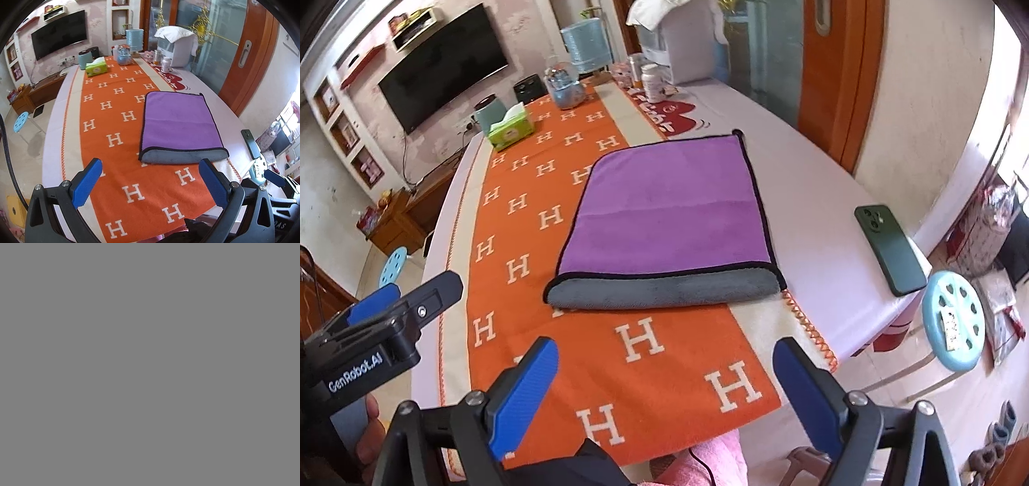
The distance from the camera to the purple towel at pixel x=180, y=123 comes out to 41 cm.
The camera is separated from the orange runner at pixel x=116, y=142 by 35 cm.
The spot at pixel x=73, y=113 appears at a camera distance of 42 cm.
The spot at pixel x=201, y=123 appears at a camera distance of 41 cm.
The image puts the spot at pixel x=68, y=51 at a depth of 139 cm.
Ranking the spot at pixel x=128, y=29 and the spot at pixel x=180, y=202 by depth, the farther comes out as the spot at pixel x=128, y=29.
